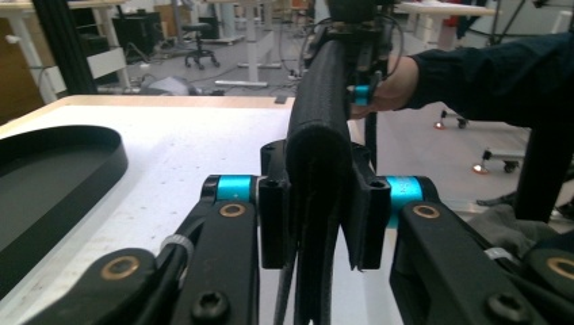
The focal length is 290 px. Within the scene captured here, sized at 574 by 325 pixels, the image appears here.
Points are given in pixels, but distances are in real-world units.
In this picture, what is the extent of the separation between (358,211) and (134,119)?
18.54 inches

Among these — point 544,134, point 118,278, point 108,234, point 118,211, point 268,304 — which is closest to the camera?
point 118,278

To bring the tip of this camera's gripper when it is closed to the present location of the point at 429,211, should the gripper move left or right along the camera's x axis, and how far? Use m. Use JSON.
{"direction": "right", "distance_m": 0.026}

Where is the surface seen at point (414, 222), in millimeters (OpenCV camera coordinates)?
(30, 14, 68)

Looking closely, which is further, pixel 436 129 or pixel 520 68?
pixel 436 129

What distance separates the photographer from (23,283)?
0.683 feet

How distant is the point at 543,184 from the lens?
0.414 metres

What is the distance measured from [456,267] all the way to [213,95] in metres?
1.976

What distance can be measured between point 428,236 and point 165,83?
2.098 meters

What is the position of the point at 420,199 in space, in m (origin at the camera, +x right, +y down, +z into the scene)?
(0.038, 0.011, 0.083)

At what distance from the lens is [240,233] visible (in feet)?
0.211

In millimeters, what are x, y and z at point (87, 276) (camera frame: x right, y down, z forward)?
(-37, 21, 54)

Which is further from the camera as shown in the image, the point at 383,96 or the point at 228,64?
the point at 228,64

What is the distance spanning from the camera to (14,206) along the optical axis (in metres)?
0.282

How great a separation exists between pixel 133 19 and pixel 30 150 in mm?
3928

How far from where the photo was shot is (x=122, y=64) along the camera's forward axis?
2.415 m

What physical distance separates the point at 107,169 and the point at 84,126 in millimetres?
114

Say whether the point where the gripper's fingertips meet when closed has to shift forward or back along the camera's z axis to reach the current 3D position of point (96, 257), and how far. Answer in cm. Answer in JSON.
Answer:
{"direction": "forward", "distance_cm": 11.4}

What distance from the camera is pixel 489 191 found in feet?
4.946

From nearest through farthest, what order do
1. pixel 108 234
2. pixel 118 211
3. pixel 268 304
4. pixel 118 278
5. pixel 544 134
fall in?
pixel 118 278 → pixel 268 304 → pixel 108 234 → pixel 118 211 → pixel 544 134

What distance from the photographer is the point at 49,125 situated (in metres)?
0.450

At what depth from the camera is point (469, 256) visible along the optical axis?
57mm

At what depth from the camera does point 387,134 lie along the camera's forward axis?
2.082 meters

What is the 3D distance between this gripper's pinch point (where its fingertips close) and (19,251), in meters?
0.227

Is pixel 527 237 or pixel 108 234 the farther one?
pixel 527 237

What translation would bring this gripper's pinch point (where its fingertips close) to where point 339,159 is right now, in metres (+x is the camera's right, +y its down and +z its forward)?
(0.005, -0.008, -0.033)

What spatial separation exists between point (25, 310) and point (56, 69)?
7.033ft
